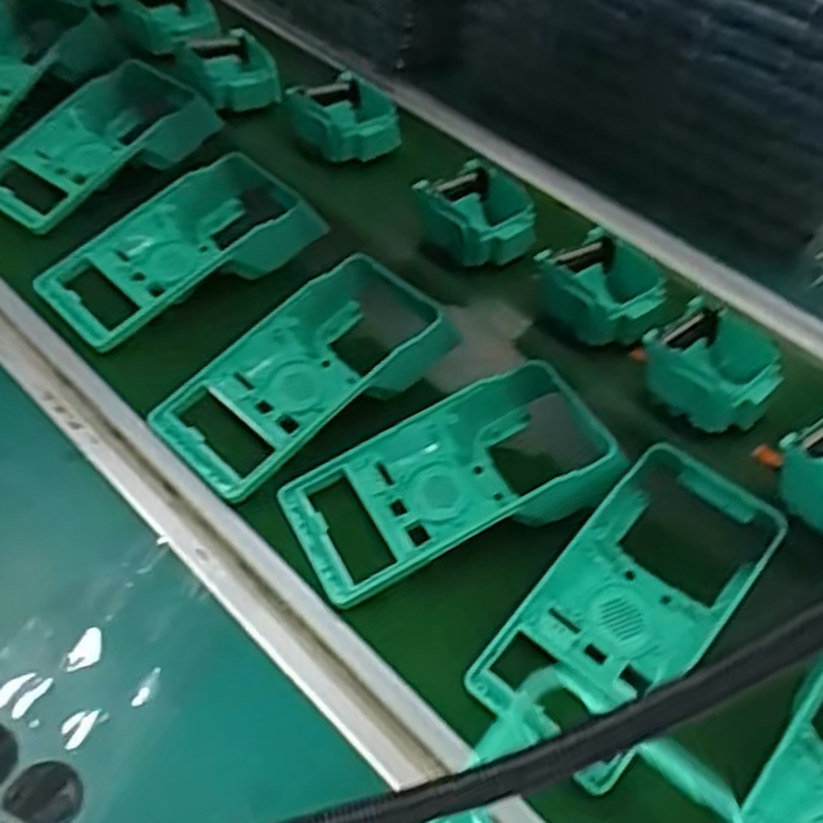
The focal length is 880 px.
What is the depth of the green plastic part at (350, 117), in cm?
74.3
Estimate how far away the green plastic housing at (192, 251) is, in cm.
60.1
